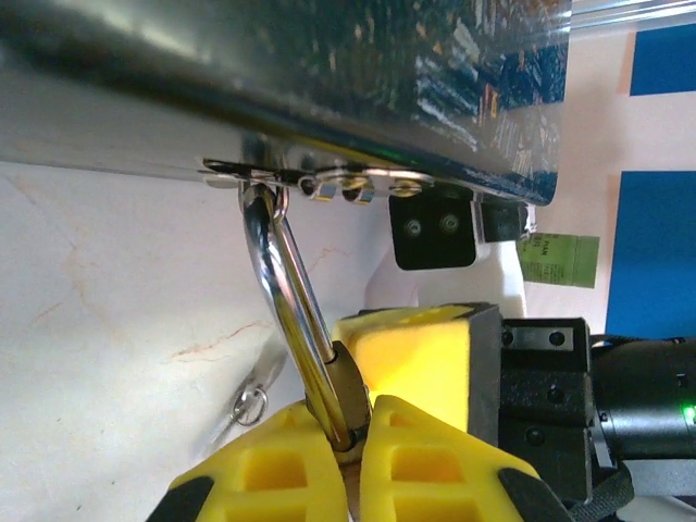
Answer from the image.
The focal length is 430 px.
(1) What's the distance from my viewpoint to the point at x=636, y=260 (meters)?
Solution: It's 0.557 m away.
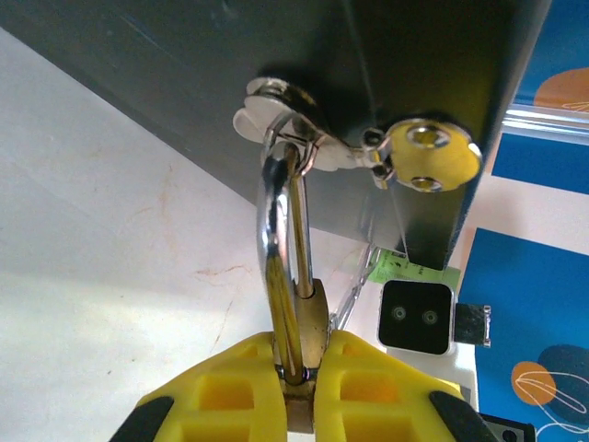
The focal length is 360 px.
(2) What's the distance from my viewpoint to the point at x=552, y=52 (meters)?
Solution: It's 0.564 m away.
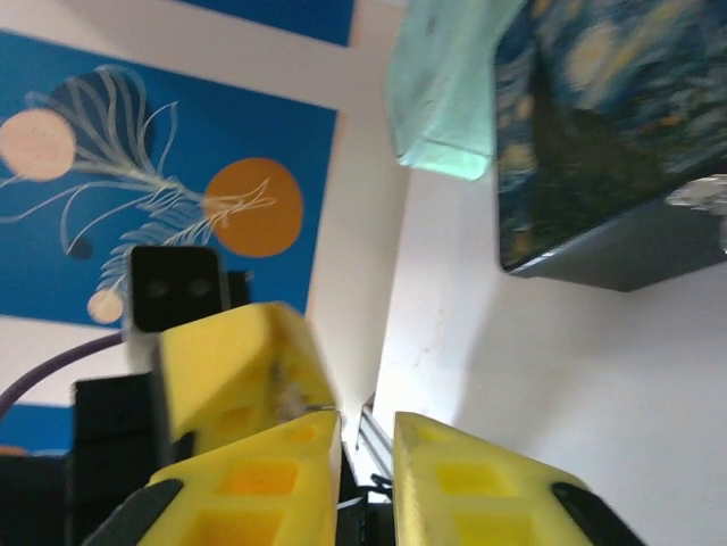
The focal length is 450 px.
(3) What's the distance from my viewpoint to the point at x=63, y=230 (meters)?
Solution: It's 0.669 m away.
